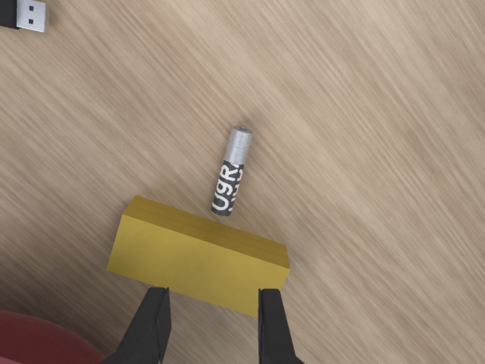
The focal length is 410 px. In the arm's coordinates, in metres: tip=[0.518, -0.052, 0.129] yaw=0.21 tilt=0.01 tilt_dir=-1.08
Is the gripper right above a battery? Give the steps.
Battery: at (232, 170)
Spot straight below the gripper: (227, 201)
Offset right in the image ≈ 0.002 m
Offset up in the image ≈ 0.016 m
Image right, in the arm's axes = (cos(yaw), sin(yaw)) = (cos(0.21), sin(0.21)) = (0.978, 0.208)
Image up, in the arm's axes = (-sin(yaw), cos(yaw)) = (-0.208, 0.978)
Move = offset right × image right + offset up × image up = 0.002 × (0.978, 0.208) + 0.016 × (-0.208, 0.978) = (-0.001, 0.016) m
Goal = tip + move = (0.518, -0.052) + (-0.001, 0.016) = (0.517, -0.036) m
Length of the move = √((-0.001)² + 0.016²) = 0.016 m
Lined up (within 0.02 m)? 0.016 < 0.02, so yes
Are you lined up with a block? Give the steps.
Block: at (196, 256)
Spot straight below the gripper: (227, 201)
Offset right in the image ≈ -0.014 m
Offset up in the image ≈ -0.024 m
Image right, in the arm's axes = (cos(yaw), sin(yaw)) = (cos(0.21), sin(0.21)) = (0.978, 0.208)
Image up, in the arm's axes = (-sin(yaw), cos(yaw)) = (-0.208, 0.978)
Move = offset right × image right + offset up × image up = -0.014 × (0.978, 0.208) + (-0.024) × (-0.208, 0.978) = (-0.009, -0.026) m
Goal = tip + move = (0.518, -0.052) + (-0.009, -0.026) = (0.509, -0.078) m
Length of the move = √((-0.009)² + (-0.026)²) = 0.028 m
Lined up (within 0.02 m)? 0.028 ≥ 0.02, so no
